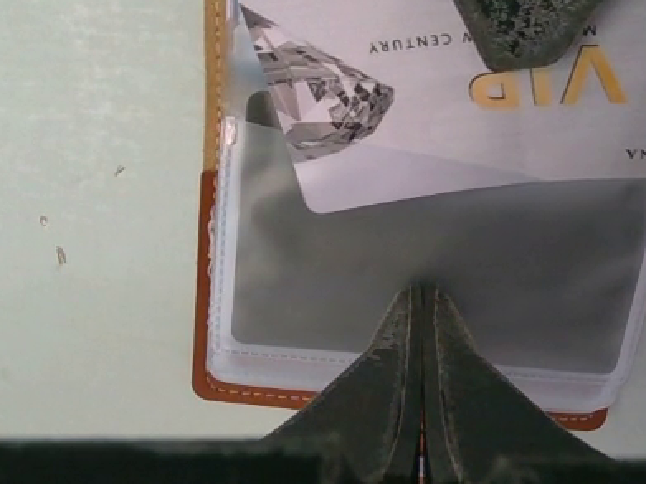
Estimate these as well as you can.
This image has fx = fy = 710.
point column 152, row 403 distance from viewpoint:
0.18m.
point column 180, row 197 camera range:
0.16m.
real distance point column 352, row 258 to point column 468, row 149:
0.03m.
measured depth of point column 532, row 5:
0.10m.
distance from camera to point column 19, row 242:
0.17m.
range point column 532, row 5 to point column 180, row 197:
0.09m.
camera depth of point column 134, row 18:
0.15m.
camera depth of point column 468, row 149:
0.13m.
